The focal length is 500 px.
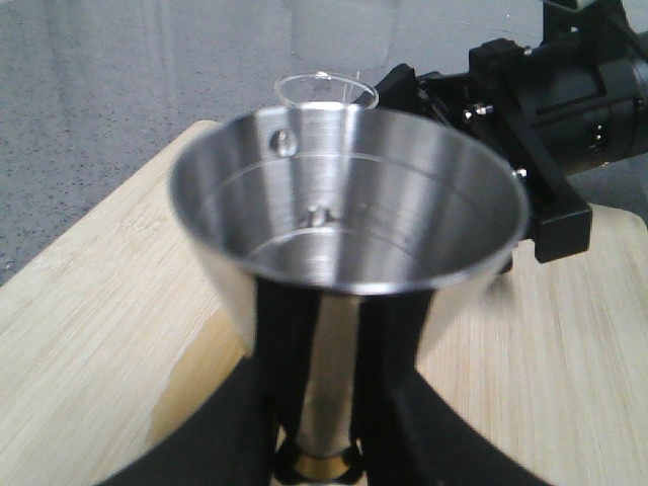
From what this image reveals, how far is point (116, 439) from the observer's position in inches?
6.05

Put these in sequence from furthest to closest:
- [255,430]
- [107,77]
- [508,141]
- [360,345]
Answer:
[107,77] → [508,141] → [255,430] → [360,345]

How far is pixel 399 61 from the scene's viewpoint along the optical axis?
20.99 inches

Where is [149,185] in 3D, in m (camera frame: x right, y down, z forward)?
(-0.093, -0.019, 0.265)

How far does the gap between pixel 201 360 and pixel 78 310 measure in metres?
0.05

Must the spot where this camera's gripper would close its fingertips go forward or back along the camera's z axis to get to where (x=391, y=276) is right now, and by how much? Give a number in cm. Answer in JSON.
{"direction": "back", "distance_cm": 2.1}

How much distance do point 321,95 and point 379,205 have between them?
0.17 m

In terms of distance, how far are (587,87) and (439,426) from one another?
0.636ft

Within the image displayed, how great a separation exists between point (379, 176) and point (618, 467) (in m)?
0.14

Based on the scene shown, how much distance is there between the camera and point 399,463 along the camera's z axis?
0.09 metres

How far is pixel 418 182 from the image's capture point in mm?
88

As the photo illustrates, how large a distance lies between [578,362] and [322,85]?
0.17 m

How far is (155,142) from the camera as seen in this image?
1.111 ft

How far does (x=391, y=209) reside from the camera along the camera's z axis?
0.303ft

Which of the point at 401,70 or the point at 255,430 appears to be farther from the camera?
the point at 401,70

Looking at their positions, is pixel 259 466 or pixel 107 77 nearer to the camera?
pixel 259 466

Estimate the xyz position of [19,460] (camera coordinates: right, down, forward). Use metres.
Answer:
(-0.088, 0.069, 0.145)

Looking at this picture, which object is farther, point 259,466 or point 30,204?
point 30,204

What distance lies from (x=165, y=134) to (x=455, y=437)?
1.045ft

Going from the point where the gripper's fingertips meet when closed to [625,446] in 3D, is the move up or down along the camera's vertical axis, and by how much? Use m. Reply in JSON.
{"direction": "down", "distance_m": 0.043}

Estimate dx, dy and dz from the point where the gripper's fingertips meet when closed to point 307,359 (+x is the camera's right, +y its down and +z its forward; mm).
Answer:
(-2, -15, -51)

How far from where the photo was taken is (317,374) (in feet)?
0.22

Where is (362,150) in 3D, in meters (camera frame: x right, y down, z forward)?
(0.007, -0.013, 0.090)

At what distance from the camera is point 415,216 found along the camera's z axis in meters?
0.09

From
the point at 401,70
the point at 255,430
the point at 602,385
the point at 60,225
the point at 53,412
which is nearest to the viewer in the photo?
the point at 255,430

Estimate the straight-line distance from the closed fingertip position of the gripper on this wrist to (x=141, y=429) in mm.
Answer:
76

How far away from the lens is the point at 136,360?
177 millimetres
